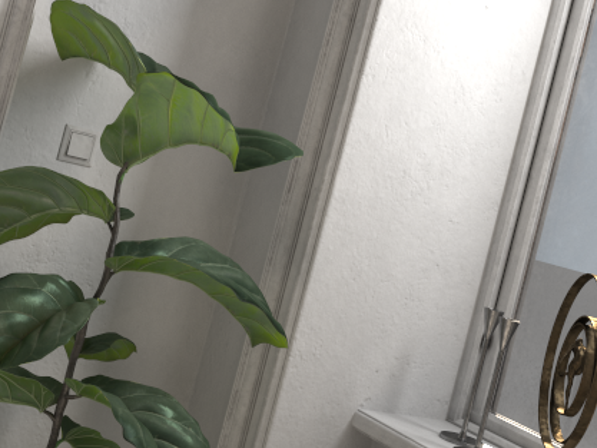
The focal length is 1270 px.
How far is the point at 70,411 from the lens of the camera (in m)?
2.88

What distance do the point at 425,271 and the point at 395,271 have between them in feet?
0.27

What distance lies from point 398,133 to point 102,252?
71 cm

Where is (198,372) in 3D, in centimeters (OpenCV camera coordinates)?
(-23, 34, 301)

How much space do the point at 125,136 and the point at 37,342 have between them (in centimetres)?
45

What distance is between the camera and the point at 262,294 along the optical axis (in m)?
2.63

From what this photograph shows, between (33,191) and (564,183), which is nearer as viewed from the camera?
(33,191)

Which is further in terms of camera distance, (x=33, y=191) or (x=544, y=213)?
(x=544, y=213)

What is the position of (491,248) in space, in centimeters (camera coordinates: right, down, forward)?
(44, 6, 293)

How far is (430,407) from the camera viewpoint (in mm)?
2921

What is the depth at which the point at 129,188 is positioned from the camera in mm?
2849

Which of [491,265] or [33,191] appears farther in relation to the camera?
[491,265]

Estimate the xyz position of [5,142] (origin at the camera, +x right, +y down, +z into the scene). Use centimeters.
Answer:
(-62, -17, 269)

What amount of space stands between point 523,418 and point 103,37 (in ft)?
4.00

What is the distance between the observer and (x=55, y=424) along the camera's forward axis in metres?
2.45

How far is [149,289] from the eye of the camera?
292 centimetres

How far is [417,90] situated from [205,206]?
1.88 ft

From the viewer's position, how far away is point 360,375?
9.20 feet

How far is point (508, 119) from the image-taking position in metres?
2.89

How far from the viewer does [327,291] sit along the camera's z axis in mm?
2723

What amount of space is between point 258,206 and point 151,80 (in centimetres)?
71
